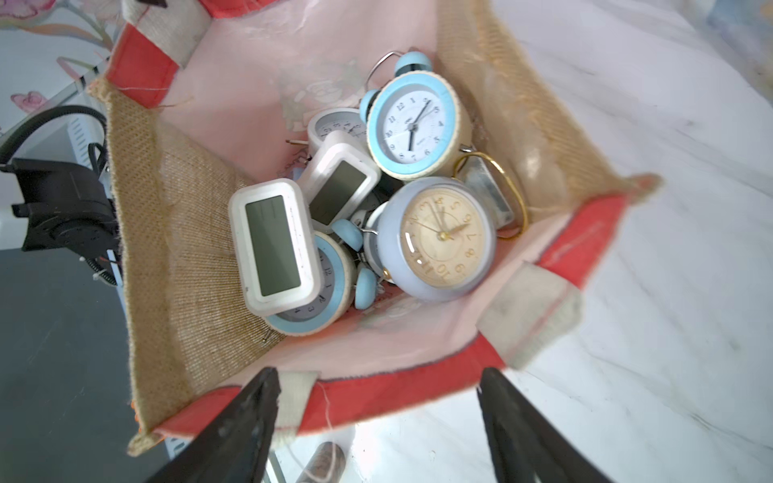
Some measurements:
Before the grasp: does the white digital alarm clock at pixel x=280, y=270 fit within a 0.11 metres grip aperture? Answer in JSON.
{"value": true}

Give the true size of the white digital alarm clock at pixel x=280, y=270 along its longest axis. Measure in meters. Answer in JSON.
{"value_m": 0.087}

